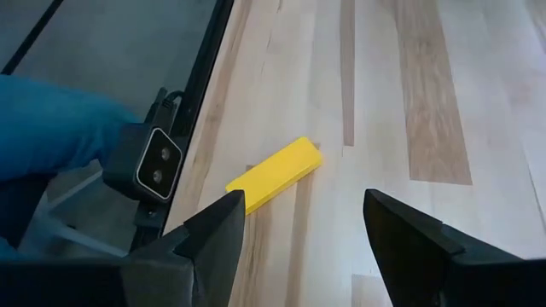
<question>Tell me whether the jaws would still fall short of the long yellow rectangular block once pushed 5.9 centimeters along their axis. Reply YES or NO.</question>
<answer>YES</answer>
<question>Please report the left/right offset of the long yellow rectangular block from the gripper. Measure in cm.</question>
<answer>left by 1.2 centimeters</answer>
